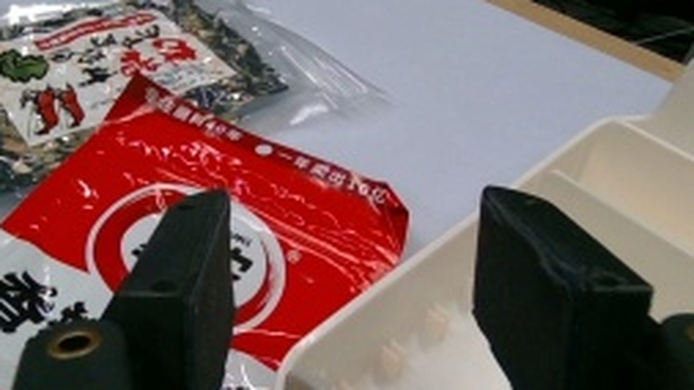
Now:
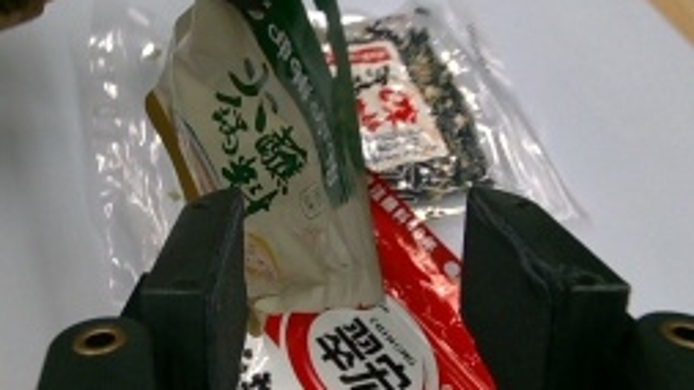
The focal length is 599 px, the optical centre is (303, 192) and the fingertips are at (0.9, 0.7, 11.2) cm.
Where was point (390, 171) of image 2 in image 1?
[182, 97]
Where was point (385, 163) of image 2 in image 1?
[174, 92]
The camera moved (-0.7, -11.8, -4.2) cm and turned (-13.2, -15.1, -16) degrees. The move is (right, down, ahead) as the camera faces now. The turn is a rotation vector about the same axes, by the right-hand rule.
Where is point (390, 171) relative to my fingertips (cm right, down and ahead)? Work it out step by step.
In image 1: (182, 97)
Lens distortion: small
With the camera's turn undone = (182, 97) rotated by (13.2, 15.1, 16) degrees = (390, -59)
Shift in y = -59 - 171 = -230 px
Pixels from centre = -59 - 192 = -251 px
Depth = (focal length × move down - pixels from centre × move ahead) / shift = (599 × (-11.8) - (-251) × (-4.2)) / (-230) = (-7068.2 - 1054.2) / (-230) = -8122.4 / (-230) = 35.3 cm
Right of the camera = (x - centre x) × depth / focal length = (390 - 303) × 35.3 / 599 = 5.1 cm
Down from the camera = (y - centre y) × depth / focal length = (171 - 192) × 35.3 / 599 = -1.2 cm
From the fingertips = (right, down, depth) - fingertips = (5.1, -1.2, 35.3) - (0.9, 0.7, 11.2) = (4.2, -1.9, 24.1) cm
Is that point where the fingertips would close? no
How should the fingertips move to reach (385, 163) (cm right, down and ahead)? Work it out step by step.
In image 1: (174, 92)
Lens distortion: small
With the camera's turn undone = (174, 92) rotated by (13.2, 15.1, 16) degrees = (383, -66)
Shift in y = -66 - 163 = -229 px
Pixels from centre = -66 - 192 = -258 px
Depth = (focal length × move down - pixels from centre × move ahead) / shift = (599 × (-11.8) - (-258) × (-4.2)) / (-229) = (-7068.2 - 1083.6) / (-229) = -8151.8 / (-229) = 35.6 cm
Right of the camera = (x - centre x) × depth / focal length = (385 - 303) × 35.6 / 599 = 4.9 cm
Down from the camera = (y - centre y) × depth / focal length = (163 - 192) × 35.6 / 599 = -1.7 cm
From the fingertips = (right, down, depth) - fingertips = (4.9, -1.7, 35.6) - (0.9, 0.7, 11.2) = (4.0, -2.4, 24.4) cm
Is that point where the fingertips would close? no
